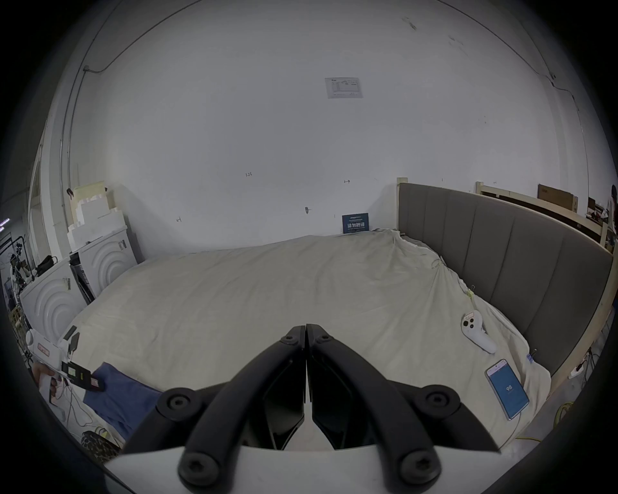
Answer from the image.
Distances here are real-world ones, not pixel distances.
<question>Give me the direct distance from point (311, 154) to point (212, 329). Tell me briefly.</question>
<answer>About 103.1 centimeters, straight-line.</answer>
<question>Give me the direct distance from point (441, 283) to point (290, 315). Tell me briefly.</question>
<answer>About 49.4 centimeters, straight-line.</answer>
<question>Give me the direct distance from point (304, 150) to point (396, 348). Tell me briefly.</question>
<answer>About 108.4 centimeters, straight-line.</answer>
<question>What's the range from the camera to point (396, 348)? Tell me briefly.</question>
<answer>Estimated at 34.8 centimeters.</answer>
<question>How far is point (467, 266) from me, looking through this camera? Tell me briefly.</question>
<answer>Maybe 46.1 centimeters.</answer>
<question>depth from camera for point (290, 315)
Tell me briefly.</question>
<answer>51.2 centimeters or so.</answer>
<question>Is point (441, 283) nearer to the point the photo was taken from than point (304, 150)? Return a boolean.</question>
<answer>true</answer>
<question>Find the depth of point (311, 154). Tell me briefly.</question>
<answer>Maybe 102.4 centimeters.</answer>
